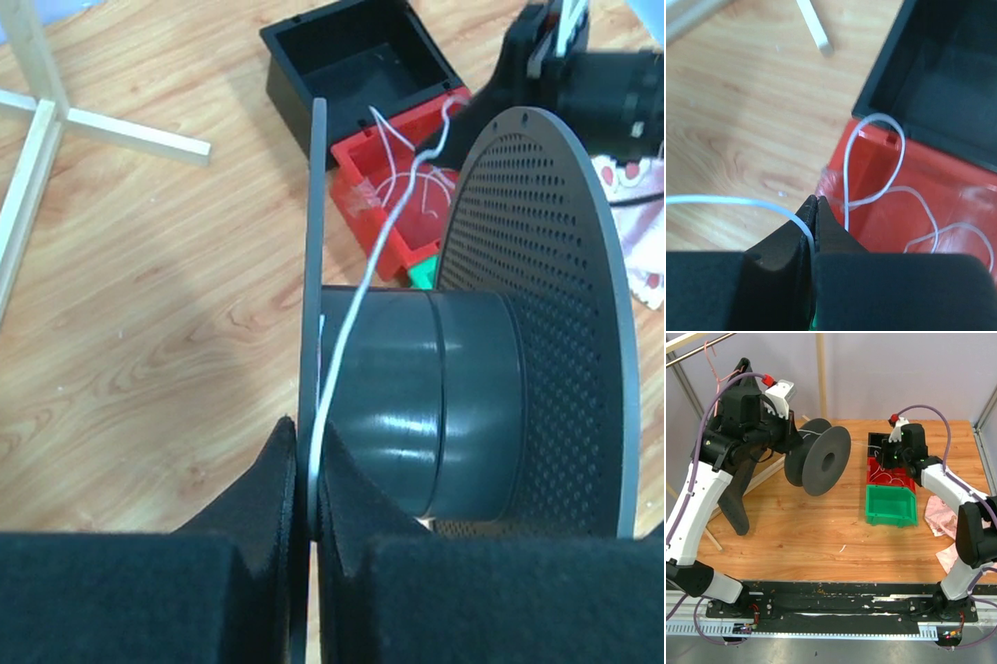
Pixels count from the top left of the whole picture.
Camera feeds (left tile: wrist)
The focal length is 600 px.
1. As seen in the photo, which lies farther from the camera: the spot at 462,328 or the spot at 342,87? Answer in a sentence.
From the camera's viewpoint, the farther of the spot at 462,328 and the spot at 342,87 is the spot at 342,87.
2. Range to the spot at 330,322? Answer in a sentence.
The spot at 330,322 is at a depth of 165mm.
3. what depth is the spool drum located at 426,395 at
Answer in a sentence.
In camera coordinates, the spool drum located at 426,395 has a depth of 165mm.
